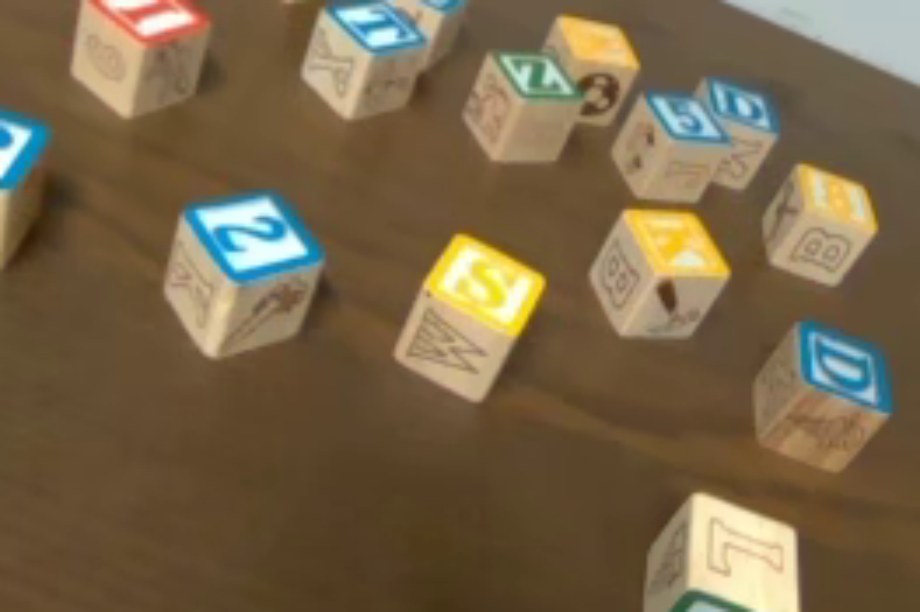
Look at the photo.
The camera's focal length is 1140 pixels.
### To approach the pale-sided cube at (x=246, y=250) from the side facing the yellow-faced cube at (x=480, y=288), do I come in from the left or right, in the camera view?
right

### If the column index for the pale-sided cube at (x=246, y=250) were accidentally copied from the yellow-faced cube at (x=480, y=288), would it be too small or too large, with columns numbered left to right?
too large

